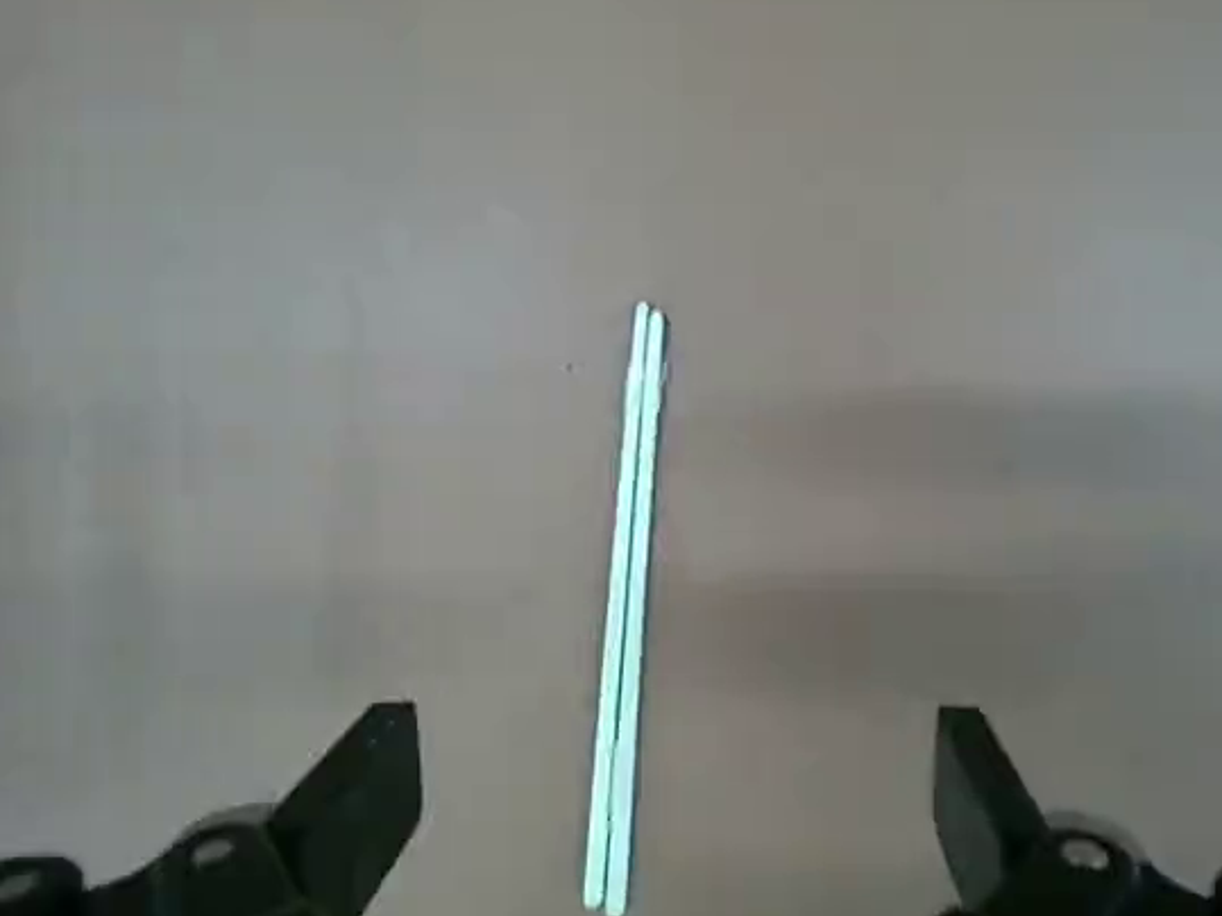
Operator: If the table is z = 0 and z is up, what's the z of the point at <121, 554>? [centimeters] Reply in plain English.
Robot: Its height is 0.0 cm.
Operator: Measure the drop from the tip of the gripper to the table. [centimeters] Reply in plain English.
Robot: The tips are 16.6 cm up.
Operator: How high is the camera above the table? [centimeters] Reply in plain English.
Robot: The camera is at 31.8 cm.
